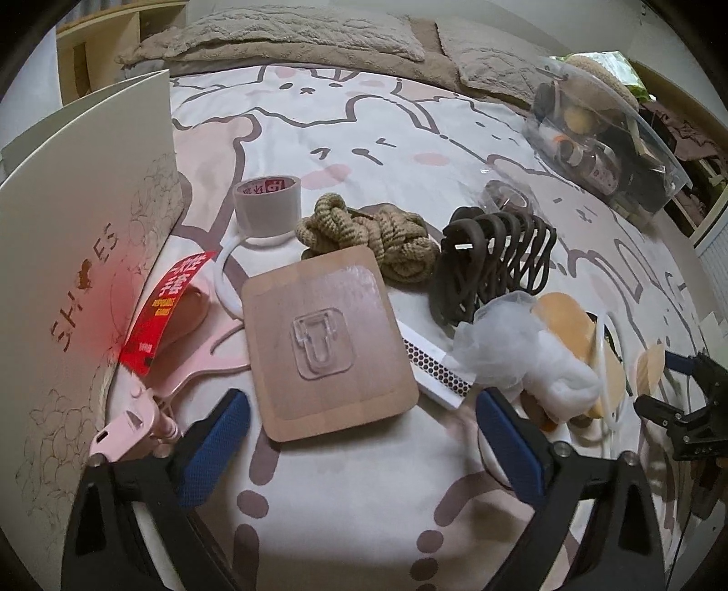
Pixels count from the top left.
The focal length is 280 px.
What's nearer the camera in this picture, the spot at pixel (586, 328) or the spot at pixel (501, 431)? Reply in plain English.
It looks like the spot at pixel (501, 431) is nearer.
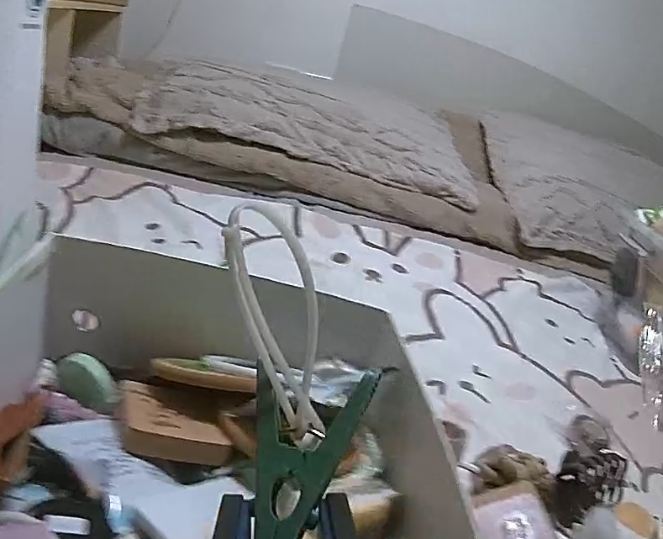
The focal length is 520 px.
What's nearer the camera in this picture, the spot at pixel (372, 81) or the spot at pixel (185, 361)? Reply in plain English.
It looks like the spot at pixel (185, 361) is nearer.
